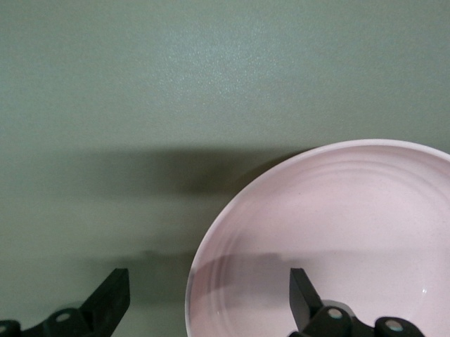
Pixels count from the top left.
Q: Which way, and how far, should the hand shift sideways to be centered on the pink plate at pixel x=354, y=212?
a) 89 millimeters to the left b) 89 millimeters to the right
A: b) 89 millimeters to the right
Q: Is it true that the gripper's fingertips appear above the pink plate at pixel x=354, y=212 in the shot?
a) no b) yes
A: a) no
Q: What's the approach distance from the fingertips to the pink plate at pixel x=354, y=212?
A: 7 millimeters
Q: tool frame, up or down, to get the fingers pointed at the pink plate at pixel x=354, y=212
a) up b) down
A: a) up
